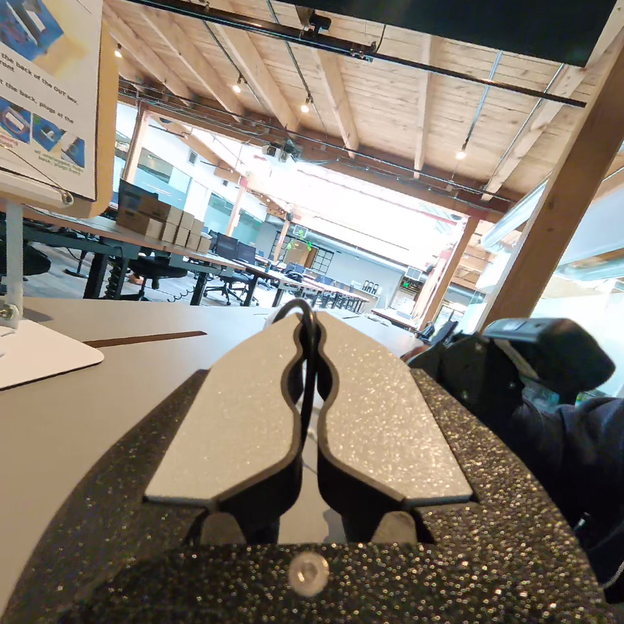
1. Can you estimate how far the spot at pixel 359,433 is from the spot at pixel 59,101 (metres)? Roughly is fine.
Best guess: 0.50m.
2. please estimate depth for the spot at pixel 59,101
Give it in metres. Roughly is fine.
Somewhere near 0.39m.
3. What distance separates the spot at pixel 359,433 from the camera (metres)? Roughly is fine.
Depth: 0.07m.
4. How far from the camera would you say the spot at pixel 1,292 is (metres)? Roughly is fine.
Maybe 2.48m.
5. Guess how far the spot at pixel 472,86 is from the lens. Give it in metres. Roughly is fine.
Maybe 3.99m.
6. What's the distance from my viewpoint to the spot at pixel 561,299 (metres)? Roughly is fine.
It's 4.32m away.
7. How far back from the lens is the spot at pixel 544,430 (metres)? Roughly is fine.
Estimated at 0.42m.
